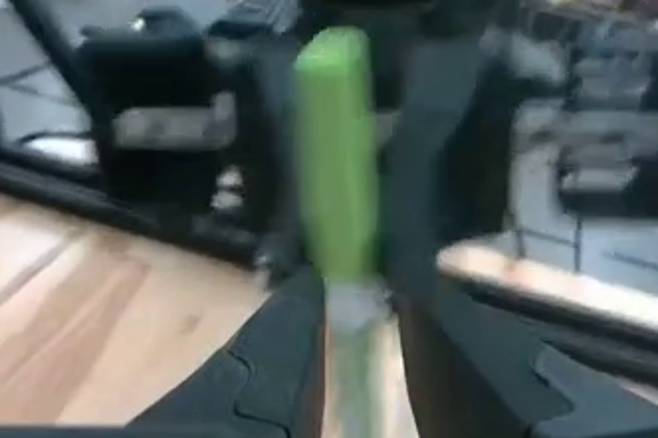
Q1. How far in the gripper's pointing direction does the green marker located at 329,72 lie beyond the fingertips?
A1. Close to 17 mm.

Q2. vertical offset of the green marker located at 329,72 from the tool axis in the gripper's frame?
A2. It's 33 mm up.

